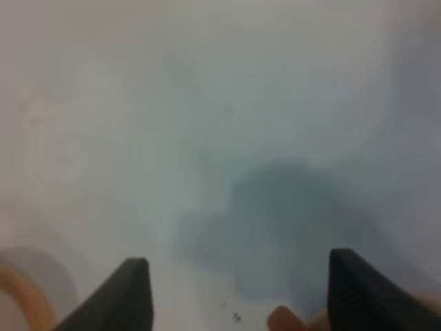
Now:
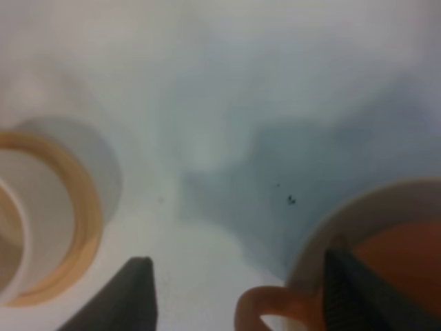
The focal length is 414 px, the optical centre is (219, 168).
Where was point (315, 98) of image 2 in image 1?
[257, 226]
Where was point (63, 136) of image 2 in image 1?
[32, 267]
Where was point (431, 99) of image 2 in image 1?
[354, 225]
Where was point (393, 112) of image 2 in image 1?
[323, 236]
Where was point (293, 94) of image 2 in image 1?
[238, 223]
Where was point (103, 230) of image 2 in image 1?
out of view
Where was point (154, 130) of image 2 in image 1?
[116, 258]
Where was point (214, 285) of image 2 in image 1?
out of view
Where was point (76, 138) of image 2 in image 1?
[44, 269]
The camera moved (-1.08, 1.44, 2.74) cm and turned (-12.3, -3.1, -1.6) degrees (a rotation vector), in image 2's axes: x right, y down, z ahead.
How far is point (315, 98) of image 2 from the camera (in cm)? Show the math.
In image 1: (257, 226)
Lens distortion: small
Corrected for the turn = (257, 226) rotated by (12.3, 3.1, 1.6) degrees = (279, 138)
Disparity in y = 138 - 98 = 40 px
Pixels from centre = 138 - 168 = -30 px
Depth = (focal length × move down - pixels from centre × move ahead) / disparity = (414 × 1.44 - (-30) × 2.74) / 40 = (596.16 - (-82.2)) / 40 = 678.36 / 40 = 17.0 cm
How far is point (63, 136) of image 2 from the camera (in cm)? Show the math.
In image 1: (32, 267)
Lens distortion: small
Corrected for the turn = (32, 267) rotated by (12.3, 3.1, 1.6) degrees = (61, 170)
Disparity in y = 170 - 136 = 34 px
Pixels from centre = 170 - 168 = 2 px
Depth = (focal length × move down - pixels from centre × move ahead) / disparity = (414 × 1.44 - 2 × 2.74) / 34 = (596.16 - 5.48) / 34 = 590.68 / 34 = 17.4 cm
